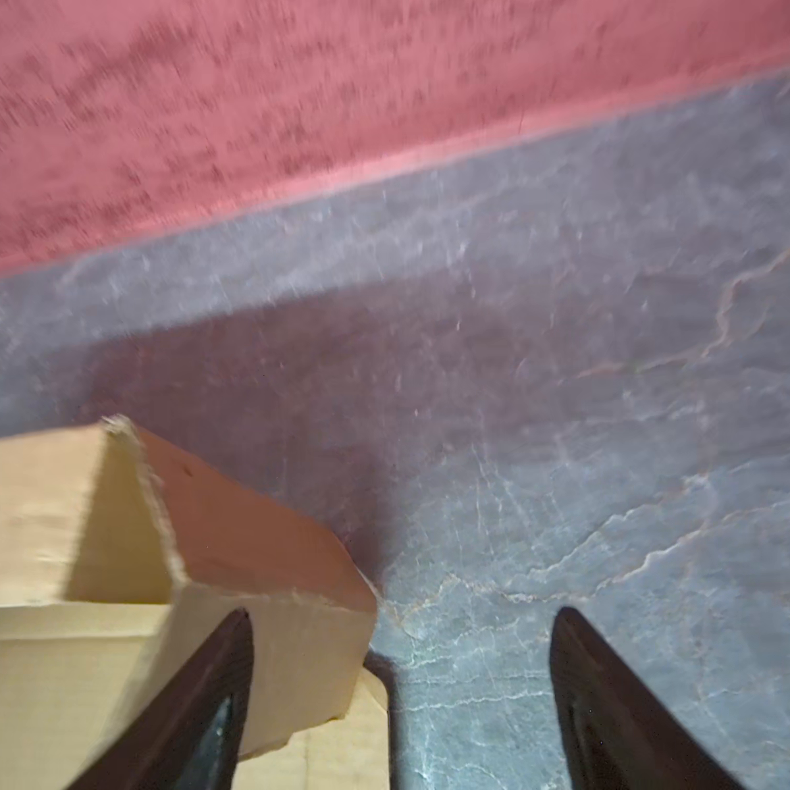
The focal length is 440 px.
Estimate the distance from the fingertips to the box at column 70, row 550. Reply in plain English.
From the end effector fingertips to the box at column 70, row 550 it is 9.7 cm.
